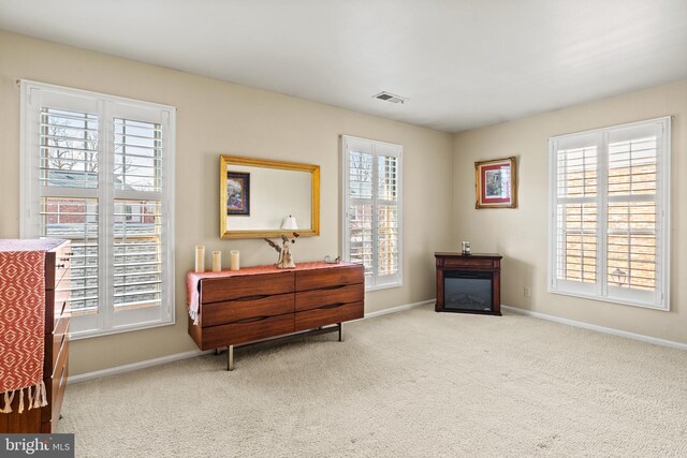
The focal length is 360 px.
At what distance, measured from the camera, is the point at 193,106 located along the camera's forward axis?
131 inches

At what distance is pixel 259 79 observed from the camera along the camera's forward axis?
3463 mm

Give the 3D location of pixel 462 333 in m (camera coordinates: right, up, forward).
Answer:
(1.31, -1.15, 4.03)

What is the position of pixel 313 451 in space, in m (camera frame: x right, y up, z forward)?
(-0.16, -1.19, 1.95)

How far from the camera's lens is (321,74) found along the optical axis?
3.34 m

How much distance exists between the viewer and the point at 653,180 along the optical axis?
3674mm

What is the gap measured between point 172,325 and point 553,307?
170 inches

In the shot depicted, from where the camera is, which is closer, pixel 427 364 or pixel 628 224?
pixel 427 364

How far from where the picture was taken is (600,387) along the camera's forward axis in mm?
2686

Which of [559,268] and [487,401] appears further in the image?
[559,268]

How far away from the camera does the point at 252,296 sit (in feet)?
10.2

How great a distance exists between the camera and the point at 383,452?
1.93 metres

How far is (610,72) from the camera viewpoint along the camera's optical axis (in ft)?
10.8

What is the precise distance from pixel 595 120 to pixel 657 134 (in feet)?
2.02

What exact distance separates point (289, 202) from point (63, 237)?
195 centimetres

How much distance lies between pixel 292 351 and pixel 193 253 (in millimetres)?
1293

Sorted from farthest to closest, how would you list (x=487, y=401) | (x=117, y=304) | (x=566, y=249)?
(x=566, y=249), (x=117, y=304), (x=487, y=401)

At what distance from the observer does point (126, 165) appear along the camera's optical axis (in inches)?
117

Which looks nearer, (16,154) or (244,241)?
(16,154)

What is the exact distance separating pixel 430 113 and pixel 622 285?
2.87 metres

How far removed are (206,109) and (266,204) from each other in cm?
104

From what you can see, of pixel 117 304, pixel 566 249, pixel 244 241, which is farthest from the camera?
pixel 566 249

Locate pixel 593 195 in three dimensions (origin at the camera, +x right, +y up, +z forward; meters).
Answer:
(2.81, 0.37, 4.11)
